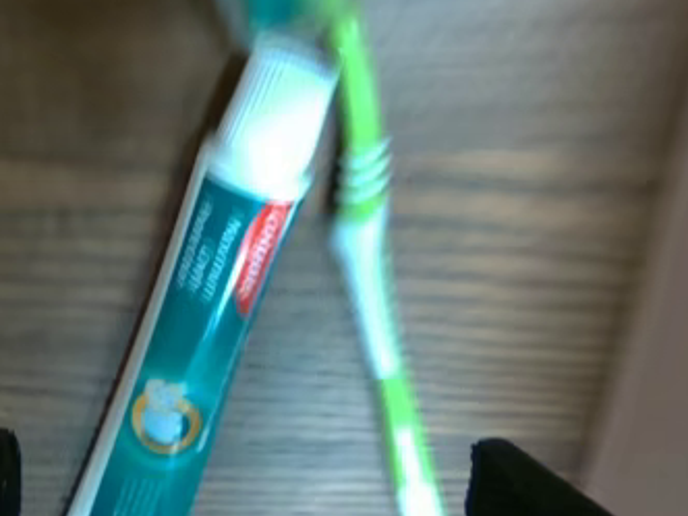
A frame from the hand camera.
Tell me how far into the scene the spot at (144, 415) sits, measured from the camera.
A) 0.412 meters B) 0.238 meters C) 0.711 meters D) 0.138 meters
D
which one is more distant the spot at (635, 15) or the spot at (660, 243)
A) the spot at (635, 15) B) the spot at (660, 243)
B
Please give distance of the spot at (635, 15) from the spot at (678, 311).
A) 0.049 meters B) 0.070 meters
B
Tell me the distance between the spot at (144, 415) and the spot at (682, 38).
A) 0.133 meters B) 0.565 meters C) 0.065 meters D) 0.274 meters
A
